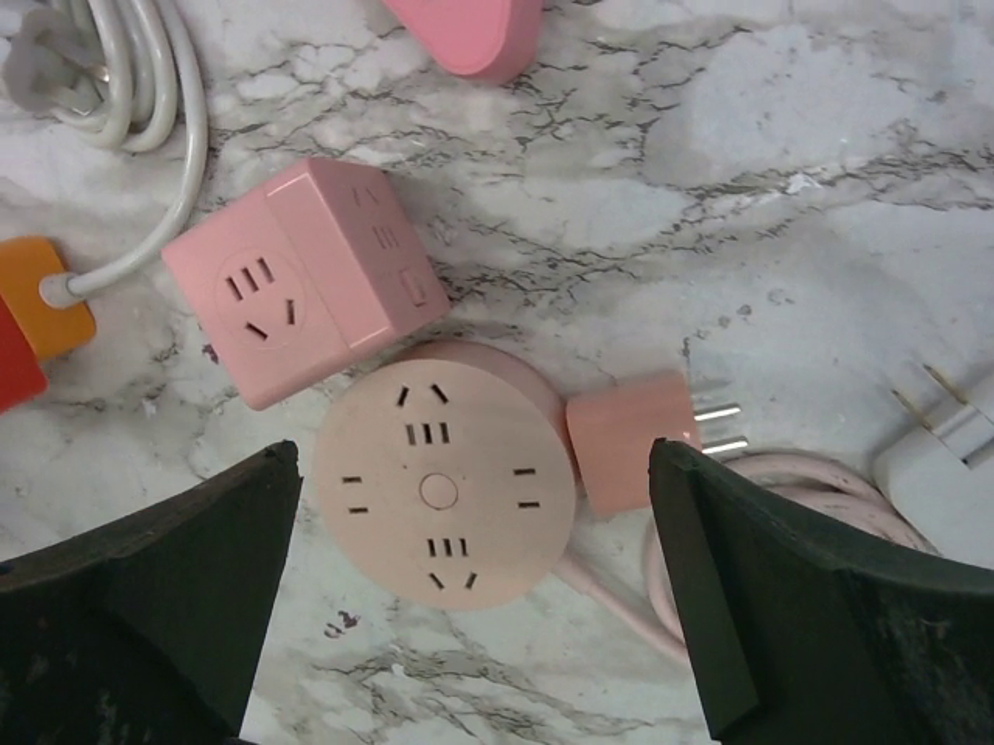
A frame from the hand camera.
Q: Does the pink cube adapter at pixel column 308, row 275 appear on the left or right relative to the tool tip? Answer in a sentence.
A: With the gripper as reference, the pink cube adapter at pixel column 308, row 275 sits to the left.
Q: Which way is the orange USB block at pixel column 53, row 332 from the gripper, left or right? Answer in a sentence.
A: Compared with the jaws, the orange USB block at pixel column 53, row 332 is off to the left.
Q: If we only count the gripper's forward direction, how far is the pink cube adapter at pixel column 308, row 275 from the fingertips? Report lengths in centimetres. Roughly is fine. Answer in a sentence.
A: Depth-wise, along the approach, the pink cube adapter at pixel column 308, row 275 lies in front of the fingers by 6 cm.
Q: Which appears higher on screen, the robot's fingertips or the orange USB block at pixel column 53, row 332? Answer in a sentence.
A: The orange USB block at pixel column 53, row 332 is higher in the picture.
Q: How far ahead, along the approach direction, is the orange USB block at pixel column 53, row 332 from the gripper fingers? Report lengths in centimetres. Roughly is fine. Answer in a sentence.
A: The orange USB block at pixel column 53, row 332 lies ahead of the gripper tips, along the gripper axis, by 9 cm.
